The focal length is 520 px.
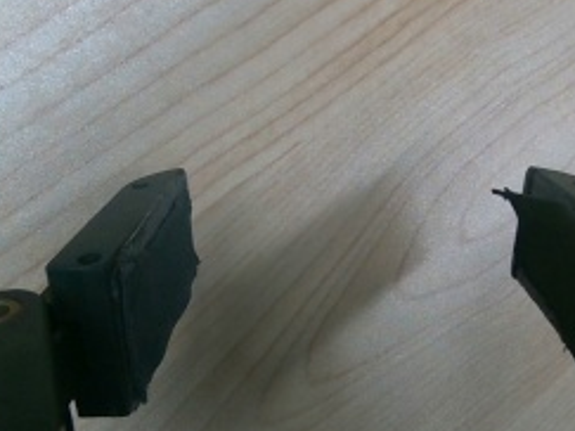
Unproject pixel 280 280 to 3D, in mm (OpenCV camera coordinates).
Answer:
(-1, 15, 121)

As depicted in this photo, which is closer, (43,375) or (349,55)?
(43,375)

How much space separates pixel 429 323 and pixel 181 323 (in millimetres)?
60

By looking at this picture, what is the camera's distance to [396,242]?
0.12m

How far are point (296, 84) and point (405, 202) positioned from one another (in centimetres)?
3.9

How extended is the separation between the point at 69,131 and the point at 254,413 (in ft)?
0.25

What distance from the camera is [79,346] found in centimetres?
7.4

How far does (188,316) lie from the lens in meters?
0.12

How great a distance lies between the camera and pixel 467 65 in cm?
12.6

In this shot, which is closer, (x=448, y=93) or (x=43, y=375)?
(x=43, y=375)

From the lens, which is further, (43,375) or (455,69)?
(455,69)

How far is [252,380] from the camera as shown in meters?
0.12

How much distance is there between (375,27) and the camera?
4.84 inches

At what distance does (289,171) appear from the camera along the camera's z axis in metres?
0.12

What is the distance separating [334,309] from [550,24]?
0.09 meters

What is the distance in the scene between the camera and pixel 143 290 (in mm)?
78

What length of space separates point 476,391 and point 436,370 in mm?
13

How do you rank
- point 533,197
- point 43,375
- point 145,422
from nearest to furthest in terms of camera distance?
point 43,375 < point 533,197 < point 145,422

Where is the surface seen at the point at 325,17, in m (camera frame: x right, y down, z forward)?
(0.009, -0.047, 0.121)

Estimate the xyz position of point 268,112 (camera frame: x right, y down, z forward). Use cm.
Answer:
(-0.4, -2.4, 12.0)

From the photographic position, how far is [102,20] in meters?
0.12

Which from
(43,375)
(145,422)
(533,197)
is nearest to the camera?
(43,375)

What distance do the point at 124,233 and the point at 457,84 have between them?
90mm
